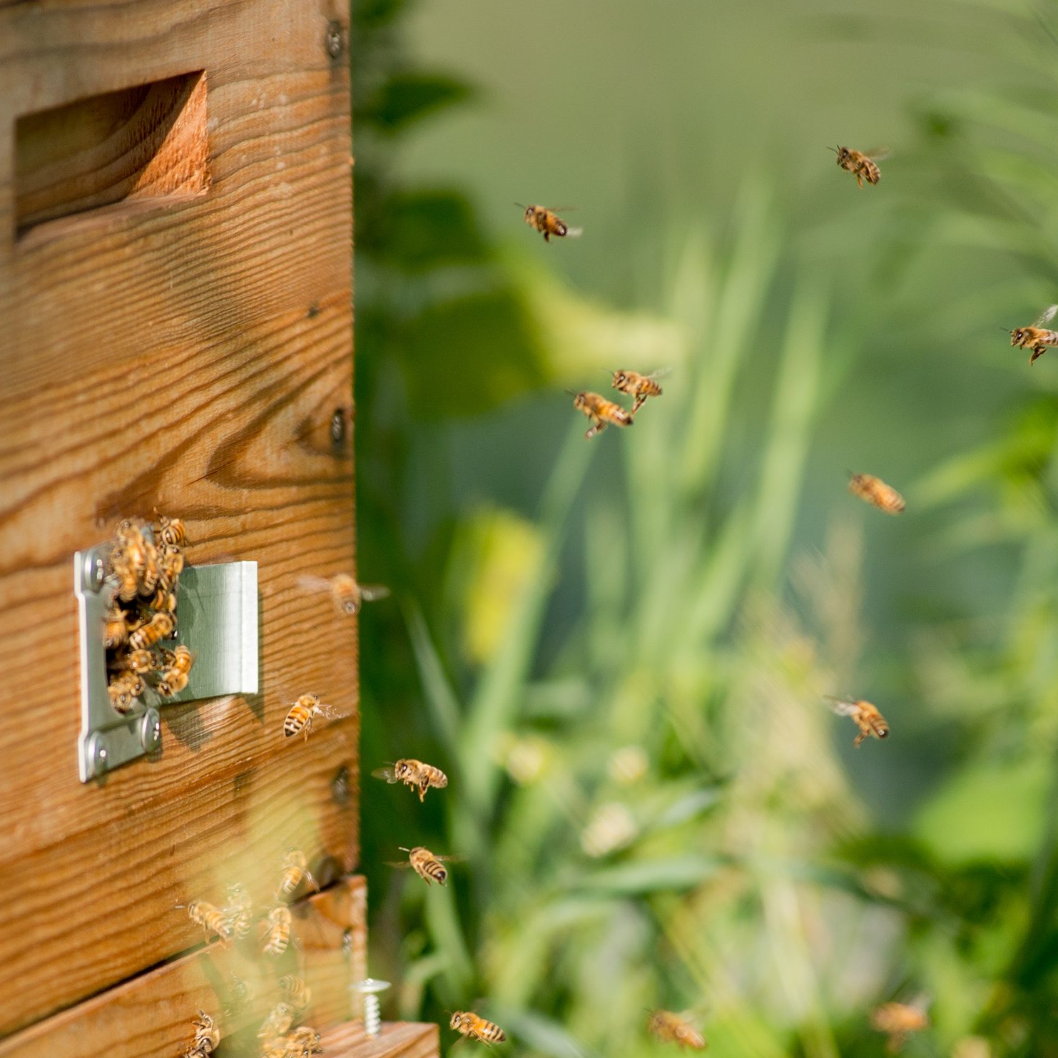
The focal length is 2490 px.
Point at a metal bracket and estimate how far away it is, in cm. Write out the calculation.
Position in the image: (198, 628)
Edges: (78, 733), (257, 568)
Apparent size = √((257 - 78)² + (733 - 568)²) = 243 px
True size ≈ 5.7 cm
Distance = focal length · true size / apparent size = 2490 · 5.7 / 243 = 58.4 cm
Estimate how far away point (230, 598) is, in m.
0.595
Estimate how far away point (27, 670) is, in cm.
53.3
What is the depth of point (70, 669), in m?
0.545
